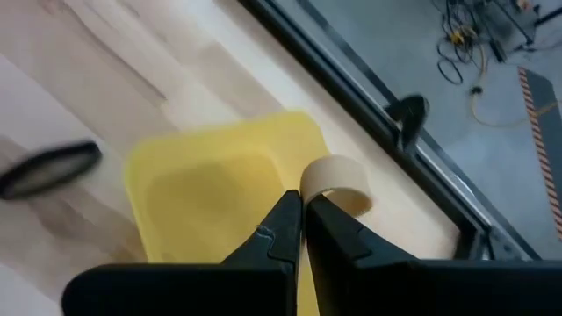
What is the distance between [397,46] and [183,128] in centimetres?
191.6

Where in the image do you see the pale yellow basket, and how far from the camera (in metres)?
(206, 190), 0.224 metres

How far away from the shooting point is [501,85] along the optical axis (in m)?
2.250

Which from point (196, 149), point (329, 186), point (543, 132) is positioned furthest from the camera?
point (543, 132)

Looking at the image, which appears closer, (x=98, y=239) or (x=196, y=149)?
(x=98, y=239)

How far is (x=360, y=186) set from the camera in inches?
4.04

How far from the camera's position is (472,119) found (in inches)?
77.09

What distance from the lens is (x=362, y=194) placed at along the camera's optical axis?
0.104 metres

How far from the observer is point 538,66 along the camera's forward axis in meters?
2.595

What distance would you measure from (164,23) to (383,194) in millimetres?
266

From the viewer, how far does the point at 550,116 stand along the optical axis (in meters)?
2.447

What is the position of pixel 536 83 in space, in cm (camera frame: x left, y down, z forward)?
(-229.0, -63.7, 251.1)

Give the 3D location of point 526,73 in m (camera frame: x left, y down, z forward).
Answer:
(-2.167, -0.721, 2.477)

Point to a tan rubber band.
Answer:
(336, 178)

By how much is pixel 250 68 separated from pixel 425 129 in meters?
1.712

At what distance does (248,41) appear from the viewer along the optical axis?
0.917 ft

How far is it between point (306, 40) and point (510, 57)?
296.4 centimetres

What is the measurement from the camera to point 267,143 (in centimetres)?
25.5

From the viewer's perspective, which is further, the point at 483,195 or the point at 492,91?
the point at 492,91
